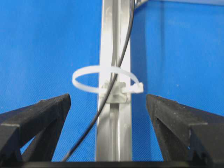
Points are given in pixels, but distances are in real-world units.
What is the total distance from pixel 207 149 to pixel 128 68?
135 mm

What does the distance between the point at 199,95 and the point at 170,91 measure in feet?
0.100

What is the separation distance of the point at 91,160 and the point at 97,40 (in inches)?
4.98

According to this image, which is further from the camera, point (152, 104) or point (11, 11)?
point (11, 11)

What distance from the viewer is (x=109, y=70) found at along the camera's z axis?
14.7 centimetres

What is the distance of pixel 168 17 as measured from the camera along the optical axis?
0.274m

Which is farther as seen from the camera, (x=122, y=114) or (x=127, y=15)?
(x=127, y=15)

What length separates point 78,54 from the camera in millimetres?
242

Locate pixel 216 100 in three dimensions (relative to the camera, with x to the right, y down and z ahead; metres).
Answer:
(0.108, 0.014, 0.233)

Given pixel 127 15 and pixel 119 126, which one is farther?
pixel 127 15

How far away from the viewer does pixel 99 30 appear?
25.7 cm

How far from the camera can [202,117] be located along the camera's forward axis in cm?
10.3

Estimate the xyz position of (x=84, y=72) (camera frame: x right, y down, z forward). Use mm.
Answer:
(-17, -10, 148)

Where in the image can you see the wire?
[122, 52]

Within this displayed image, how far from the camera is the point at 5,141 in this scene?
83 millimetres

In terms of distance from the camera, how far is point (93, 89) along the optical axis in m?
0.184

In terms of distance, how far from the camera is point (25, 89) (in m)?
0.220

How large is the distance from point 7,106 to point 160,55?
16.4 centimetres
